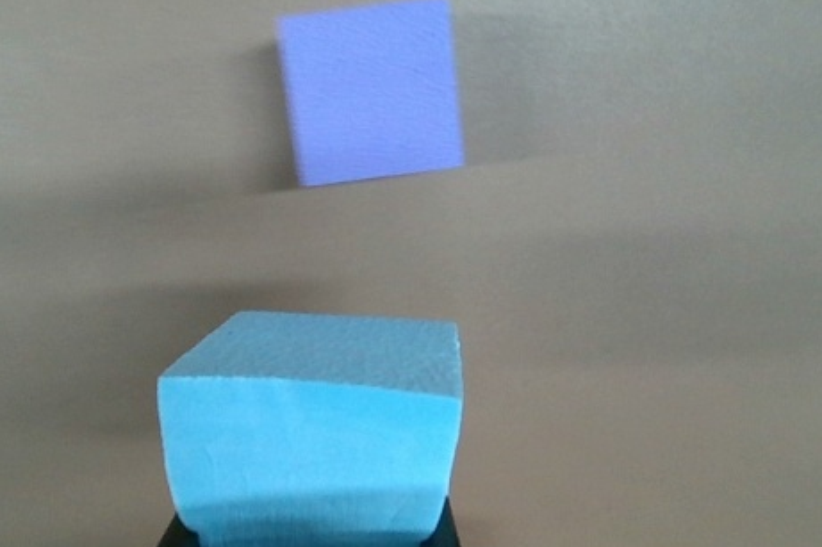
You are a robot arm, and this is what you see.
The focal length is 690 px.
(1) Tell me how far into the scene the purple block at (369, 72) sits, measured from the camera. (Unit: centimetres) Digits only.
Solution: 23.2
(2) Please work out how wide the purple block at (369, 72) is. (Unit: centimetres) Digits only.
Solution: 5.7
